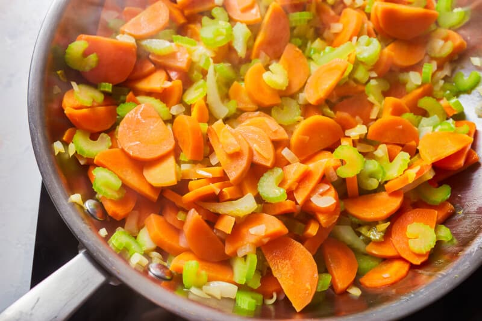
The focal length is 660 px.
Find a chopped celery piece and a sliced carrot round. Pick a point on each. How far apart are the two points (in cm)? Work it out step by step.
Chopped celery piece: pixel (232, 206), depth ≈ 33.9 cm
Sliced carrot round: pixel (144, 134), depth ≈ 34.9 cm
Gap across the image ≈ 6.0 cm
Depth gap = 34.9 − 33.9 = 1.0 cm
Total distance = √(gap across the image² + depth gap²) = √(6.0² + 1.0²) = 6.1 cm
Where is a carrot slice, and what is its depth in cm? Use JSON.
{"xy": [293, 270], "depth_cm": 33.5}
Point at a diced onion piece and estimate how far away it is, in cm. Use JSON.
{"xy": [220, 289], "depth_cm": 32.9}
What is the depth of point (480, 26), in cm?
40.2
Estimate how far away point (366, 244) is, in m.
0.361
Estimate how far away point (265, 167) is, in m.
0.351
